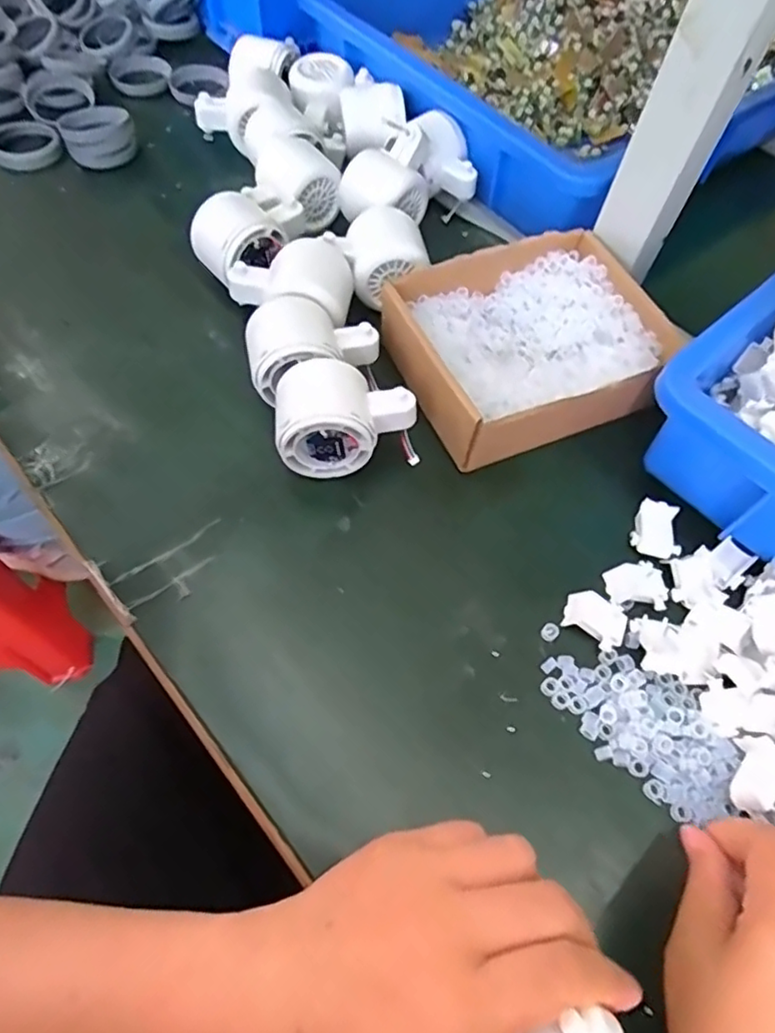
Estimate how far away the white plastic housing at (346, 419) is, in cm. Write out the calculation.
Opposite edges: (275, 416), (417, 416)
True span ≈ 8.9 cm
Apparent span = 417 - 275 = 142 px
Focal length ≈ 610 px
Depth = focal length * true span / apparent span = 610 * 8.9 / 142 = 38.2 cm
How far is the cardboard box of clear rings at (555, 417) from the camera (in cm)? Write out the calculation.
Opposite edges: (405, 385), (649, 297)
True span ≈ 17.9 cm
Apparent span = sqrt((649 - 405)^2 + (385 - 297)^2) = 259 px
Depth = focal length * true span / apparent span = 610 * 17.9 / 259 = 42.2 cm
